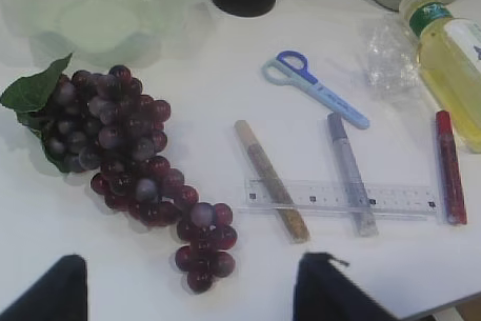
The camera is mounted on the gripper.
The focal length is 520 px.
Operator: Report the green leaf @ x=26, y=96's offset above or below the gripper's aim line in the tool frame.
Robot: down 1.3 inches
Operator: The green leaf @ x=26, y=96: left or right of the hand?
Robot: left
